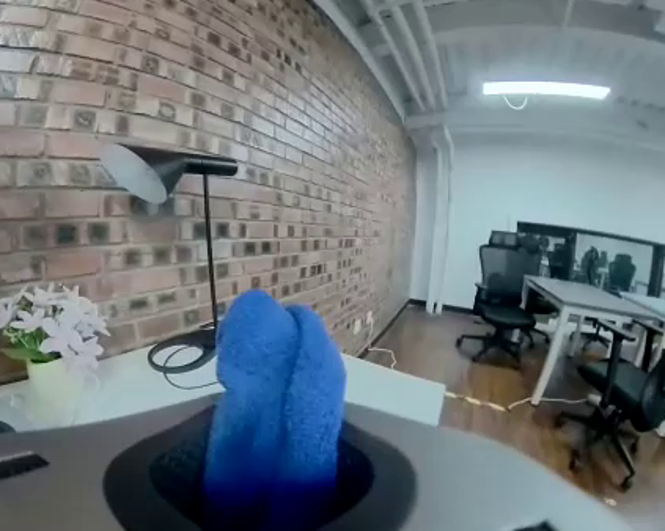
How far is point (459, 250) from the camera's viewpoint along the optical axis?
325.4 cm

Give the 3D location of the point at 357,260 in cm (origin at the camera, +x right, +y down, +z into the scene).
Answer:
(16.8, -3.7, 160.7)

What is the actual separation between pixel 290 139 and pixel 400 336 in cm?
226.9

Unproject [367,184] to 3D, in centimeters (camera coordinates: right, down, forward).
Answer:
(25.2, -55.9, 164.5)

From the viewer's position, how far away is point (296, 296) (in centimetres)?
101.4

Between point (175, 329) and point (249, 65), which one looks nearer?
point (175, 329)

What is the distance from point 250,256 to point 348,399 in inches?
21.07

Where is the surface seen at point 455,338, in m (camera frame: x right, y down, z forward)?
(1.398, 0.794, 2.584)

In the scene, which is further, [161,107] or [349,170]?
[349,170]

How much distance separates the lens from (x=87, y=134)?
0.277 m

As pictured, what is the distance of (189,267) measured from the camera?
548mm

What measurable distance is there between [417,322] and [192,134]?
306.0 centimetres

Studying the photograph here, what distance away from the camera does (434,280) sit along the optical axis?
339.2 cm

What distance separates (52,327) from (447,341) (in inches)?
115.09

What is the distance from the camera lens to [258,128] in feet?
2.335

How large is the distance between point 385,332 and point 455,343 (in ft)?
2.482

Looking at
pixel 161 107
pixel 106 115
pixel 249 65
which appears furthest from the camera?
pixel 249 65

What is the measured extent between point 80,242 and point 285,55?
1006 millimetres

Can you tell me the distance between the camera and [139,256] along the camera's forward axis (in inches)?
16.58

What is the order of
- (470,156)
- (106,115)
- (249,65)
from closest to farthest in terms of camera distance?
(106,115), (249,65), (470,156)

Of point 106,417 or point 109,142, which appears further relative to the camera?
point 109,142

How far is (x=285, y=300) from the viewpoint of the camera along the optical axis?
947 millimetres

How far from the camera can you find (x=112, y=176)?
0.341 metres
